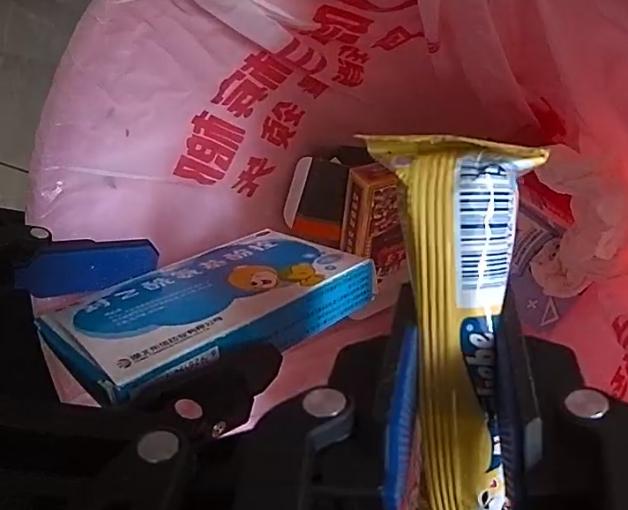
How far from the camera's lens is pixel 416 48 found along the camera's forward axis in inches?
9.94

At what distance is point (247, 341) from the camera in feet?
0.542

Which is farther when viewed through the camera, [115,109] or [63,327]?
[115,109]

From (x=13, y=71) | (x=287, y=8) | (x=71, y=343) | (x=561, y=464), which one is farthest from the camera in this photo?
(x=13, y=71)

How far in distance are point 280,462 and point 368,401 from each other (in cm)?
2.2

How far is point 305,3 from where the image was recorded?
0.208 m

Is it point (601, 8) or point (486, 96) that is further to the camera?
point (486, 96)

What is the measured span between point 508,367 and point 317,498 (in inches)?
1.60

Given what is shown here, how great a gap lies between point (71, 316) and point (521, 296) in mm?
233

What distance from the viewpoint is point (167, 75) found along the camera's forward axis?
216mm

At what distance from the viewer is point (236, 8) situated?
7.63 inches

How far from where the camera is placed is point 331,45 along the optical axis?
240 millimetres

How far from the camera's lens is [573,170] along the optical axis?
0.225 m

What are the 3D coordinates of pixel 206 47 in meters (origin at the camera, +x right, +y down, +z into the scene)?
(-0.049, -0.085, 0.216)

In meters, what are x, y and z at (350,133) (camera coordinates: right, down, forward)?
(0.021, -0.073, 0.323)

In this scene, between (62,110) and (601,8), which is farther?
(62,110)

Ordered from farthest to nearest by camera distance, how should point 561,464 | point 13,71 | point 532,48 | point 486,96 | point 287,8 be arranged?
point 13,71 > point 486,96 > point 287,8 > point 532,48 > point 561,464

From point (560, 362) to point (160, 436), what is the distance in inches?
2.68

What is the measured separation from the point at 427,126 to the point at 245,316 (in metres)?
0.209

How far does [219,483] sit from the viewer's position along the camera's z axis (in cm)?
7.6

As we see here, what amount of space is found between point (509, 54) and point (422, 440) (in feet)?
0.554

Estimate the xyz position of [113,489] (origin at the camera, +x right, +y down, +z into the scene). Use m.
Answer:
(-0.029, 0.033, 0.067)

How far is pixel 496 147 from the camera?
102 mm
